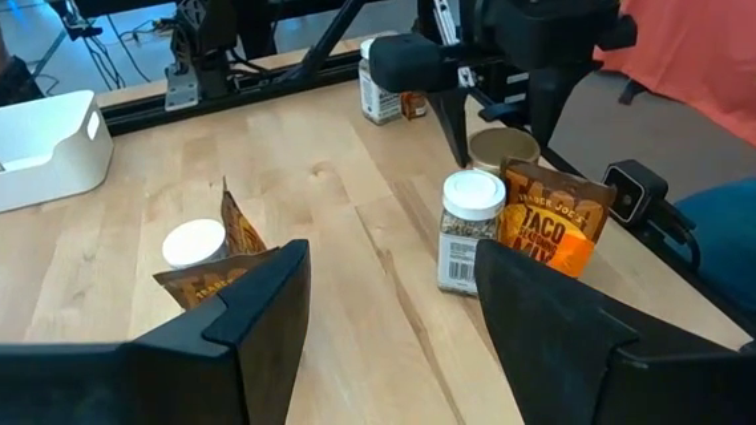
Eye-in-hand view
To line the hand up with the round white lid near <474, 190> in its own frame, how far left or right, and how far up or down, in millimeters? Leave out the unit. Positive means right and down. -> (+78, +52)
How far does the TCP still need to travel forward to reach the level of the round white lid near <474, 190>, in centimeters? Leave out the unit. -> 19.8
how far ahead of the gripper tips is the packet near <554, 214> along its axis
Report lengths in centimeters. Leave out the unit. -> 18.7
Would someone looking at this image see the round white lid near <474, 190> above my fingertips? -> yes
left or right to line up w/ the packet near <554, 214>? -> right
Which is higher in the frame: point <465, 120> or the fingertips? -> point <465, 120>
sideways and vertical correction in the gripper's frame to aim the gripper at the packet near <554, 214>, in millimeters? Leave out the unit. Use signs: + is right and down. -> (+134, +66)
